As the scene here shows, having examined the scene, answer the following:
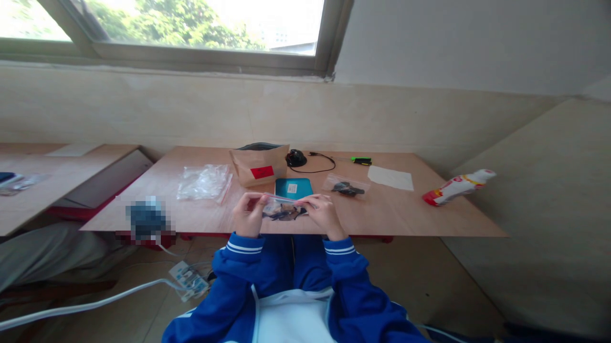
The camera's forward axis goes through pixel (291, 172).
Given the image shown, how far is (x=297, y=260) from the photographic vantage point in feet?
1.554

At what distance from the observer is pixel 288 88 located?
0.539 metres

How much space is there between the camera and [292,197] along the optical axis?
51.0 centimetres

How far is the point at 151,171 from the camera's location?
606mm

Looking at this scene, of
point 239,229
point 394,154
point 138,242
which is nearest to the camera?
point 239,229

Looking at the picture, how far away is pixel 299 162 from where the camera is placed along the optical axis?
0.685 meters

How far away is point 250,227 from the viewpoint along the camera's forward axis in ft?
0.917

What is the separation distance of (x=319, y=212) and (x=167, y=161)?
2.290 feet

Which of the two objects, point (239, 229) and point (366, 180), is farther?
point (366, 180)

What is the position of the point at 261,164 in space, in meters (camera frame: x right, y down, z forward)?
(-0.091, -0.032, 0.457)

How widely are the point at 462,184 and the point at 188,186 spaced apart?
0.858 m

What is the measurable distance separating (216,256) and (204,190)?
0.325 m

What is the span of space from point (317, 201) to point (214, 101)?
23.87 inches

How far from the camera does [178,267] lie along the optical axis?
806mm

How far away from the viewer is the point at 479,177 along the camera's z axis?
41.1 cm

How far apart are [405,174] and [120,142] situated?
1.347m

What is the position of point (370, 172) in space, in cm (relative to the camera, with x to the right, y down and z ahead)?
(34.4, -0.3, 66.4)

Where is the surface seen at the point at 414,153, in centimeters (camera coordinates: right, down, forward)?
(62.6, -12.9, 77.8)

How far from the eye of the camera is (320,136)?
2.284 ft

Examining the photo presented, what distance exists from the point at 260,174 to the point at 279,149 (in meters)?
0.127

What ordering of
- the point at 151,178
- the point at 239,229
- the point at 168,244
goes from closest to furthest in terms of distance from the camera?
the point at 239,229, the point at 151,178, the point at 168,244

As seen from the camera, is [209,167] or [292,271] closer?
[292,271]

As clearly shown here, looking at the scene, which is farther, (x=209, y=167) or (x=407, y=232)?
(x=209, y=167)
